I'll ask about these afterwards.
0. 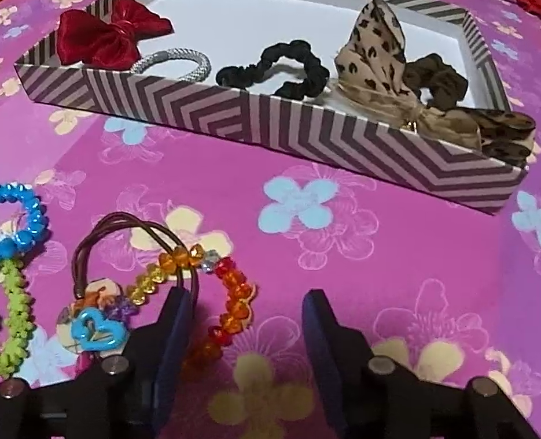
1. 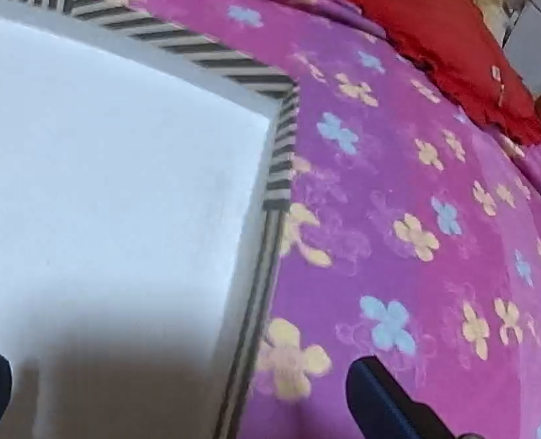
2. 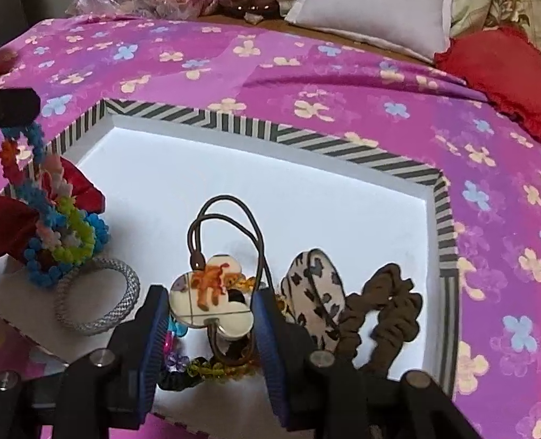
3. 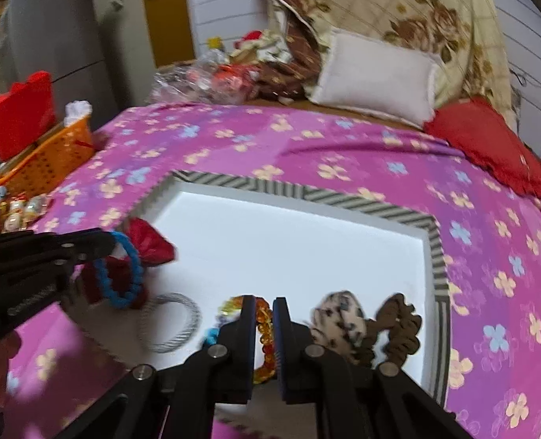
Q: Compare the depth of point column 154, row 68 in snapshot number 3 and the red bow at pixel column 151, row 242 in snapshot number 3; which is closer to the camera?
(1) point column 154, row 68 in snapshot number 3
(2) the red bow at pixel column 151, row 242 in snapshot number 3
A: 2
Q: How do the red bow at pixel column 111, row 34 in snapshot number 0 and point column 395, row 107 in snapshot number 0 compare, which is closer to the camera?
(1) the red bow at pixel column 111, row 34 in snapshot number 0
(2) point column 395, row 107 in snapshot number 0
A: 2
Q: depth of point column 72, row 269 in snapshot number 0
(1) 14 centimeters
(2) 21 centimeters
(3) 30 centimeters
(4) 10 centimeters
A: 1
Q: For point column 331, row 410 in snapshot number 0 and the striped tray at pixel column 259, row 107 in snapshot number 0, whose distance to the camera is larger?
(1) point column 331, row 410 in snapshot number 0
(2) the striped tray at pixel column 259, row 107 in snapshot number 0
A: 2
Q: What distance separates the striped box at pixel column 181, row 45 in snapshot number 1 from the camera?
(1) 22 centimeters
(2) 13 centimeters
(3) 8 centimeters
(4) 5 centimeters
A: 1
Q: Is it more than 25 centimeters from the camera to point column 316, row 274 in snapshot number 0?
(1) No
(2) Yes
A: 1
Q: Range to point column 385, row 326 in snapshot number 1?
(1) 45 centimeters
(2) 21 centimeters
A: 2
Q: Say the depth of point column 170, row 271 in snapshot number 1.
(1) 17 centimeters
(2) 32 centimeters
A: 1
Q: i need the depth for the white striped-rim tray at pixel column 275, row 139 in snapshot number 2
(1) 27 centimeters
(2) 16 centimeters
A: 1
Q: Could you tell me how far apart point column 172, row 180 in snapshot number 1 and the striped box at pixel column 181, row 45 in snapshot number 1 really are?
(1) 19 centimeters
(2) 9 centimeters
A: 2
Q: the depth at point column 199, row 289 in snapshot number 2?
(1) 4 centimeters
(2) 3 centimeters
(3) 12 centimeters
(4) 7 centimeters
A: 3
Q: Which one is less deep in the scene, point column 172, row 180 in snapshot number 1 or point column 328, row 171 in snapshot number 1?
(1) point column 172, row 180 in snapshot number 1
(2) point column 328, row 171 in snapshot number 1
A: 1
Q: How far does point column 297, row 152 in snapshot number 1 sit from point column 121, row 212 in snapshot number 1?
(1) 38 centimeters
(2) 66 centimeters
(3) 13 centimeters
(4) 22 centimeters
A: 3
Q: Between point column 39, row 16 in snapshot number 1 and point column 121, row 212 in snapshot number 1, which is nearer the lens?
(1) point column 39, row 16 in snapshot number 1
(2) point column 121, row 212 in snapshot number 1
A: 2
